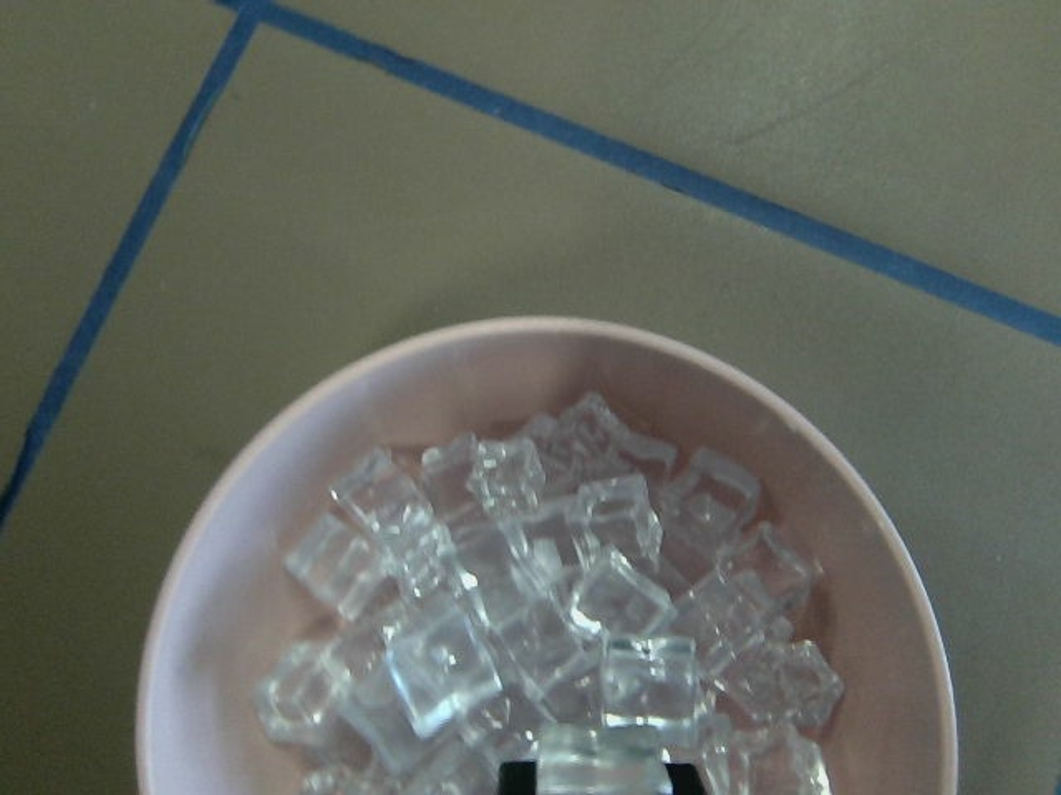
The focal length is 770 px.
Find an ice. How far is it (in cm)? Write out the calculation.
Pixel: (650, 678)
Opposite edges: (604, 691), (698, 691)
Apparent size = 698 - 604 = 94 px
Actual size ≈ 2.9 cm
Distance from the camera = focal length · actual size / apparent size = 770 · 2.9 / 94 = 23.8 cm
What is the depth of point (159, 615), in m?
0.197
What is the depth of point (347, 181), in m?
0.319
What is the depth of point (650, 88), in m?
0.314
